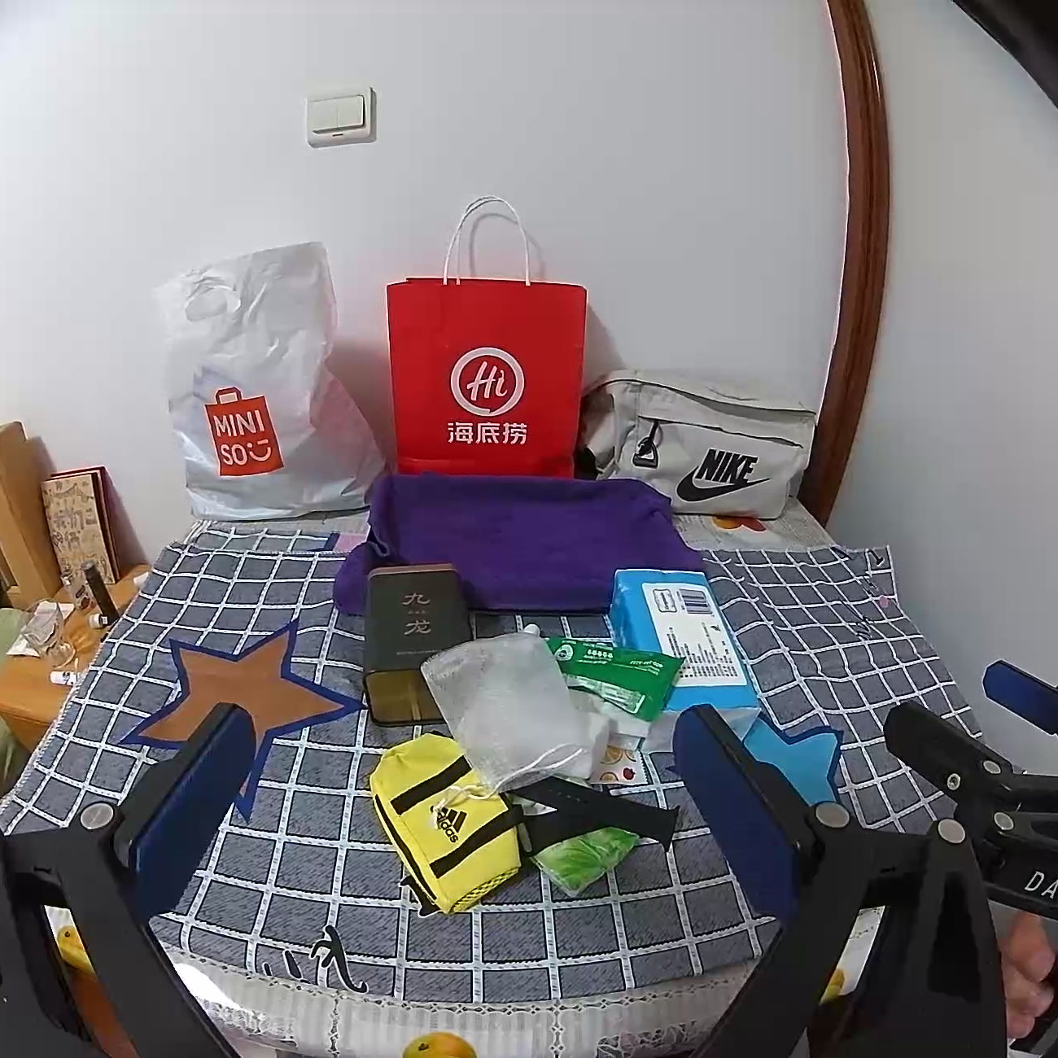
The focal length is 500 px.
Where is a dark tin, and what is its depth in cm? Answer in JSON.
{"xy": [413, 644], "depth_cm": 34.4}
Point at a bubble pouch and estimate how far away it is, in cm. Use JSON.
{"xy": [503, 705], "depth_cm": 30.0}
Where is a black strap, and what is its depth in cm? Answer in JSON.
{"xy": [596, 806], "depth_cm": 27.7}
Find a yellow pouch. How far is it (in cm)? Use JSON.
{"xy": [446, 827], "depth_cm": 26.6}
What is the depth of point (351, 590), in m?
0.45
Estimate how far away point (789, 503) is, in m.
0.68
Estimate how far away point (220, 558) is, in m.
0.51
